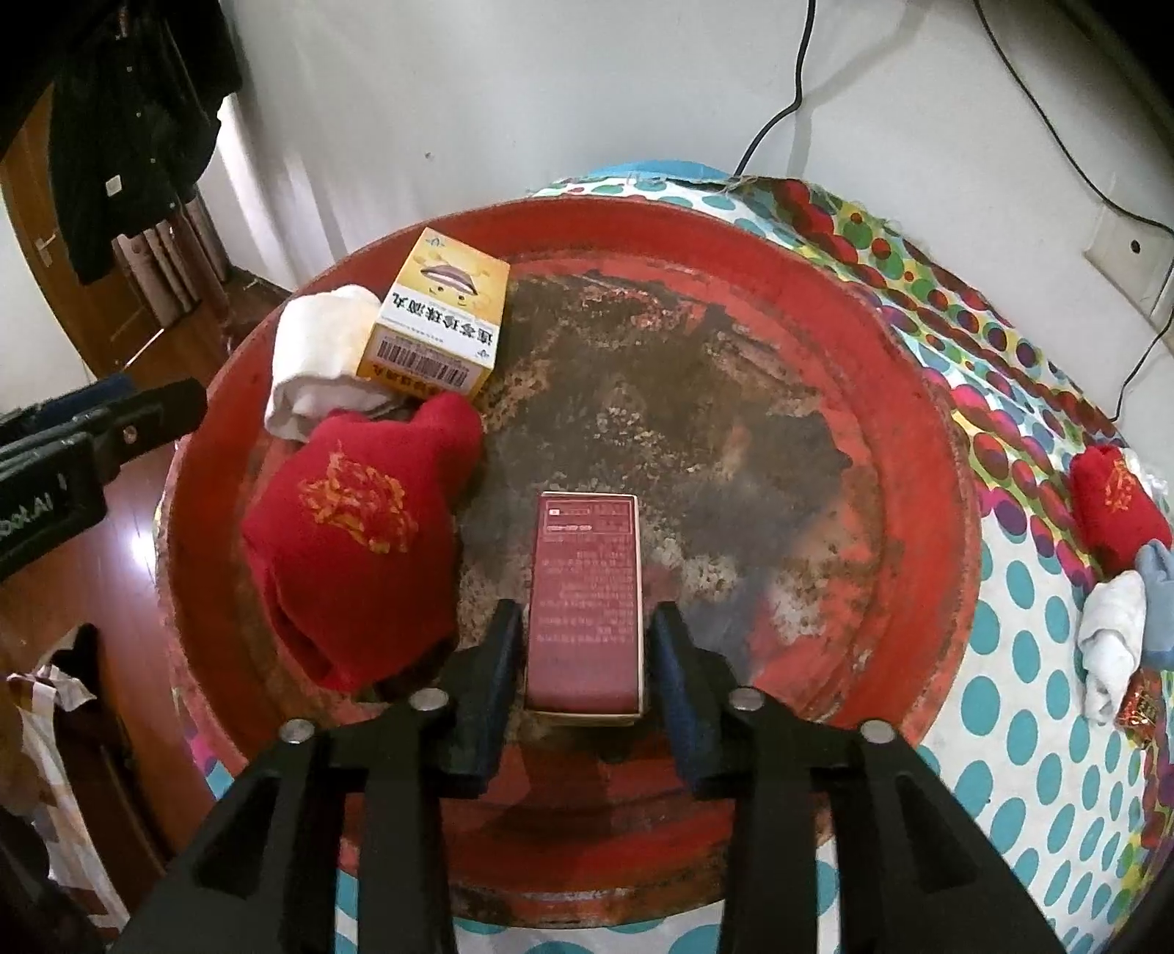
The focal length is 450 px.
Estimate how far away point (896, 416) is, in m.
0.163
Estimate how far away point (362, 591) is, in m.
0.102
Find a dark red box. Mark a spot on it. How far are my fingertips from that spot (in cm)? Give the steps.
Where the fingertips would meet: pixel (589, 622), depth ≈ 12.9 cm
Dark red box: pixel (585, 671), depth ≈ 10.1 cm
Forward = object depth − fingertip depth = 10.1 − 12.9 = -2.8 cm
Right of the fingertips ≈ -0.1 cm
Down from the fingertips ≈ 0.4 cm
Distance = √(forward² + right² + down²) = √((-2.8)² + (-0.1)² + 0.4²) = 2.8 cm
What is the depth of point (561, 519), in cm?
12.3
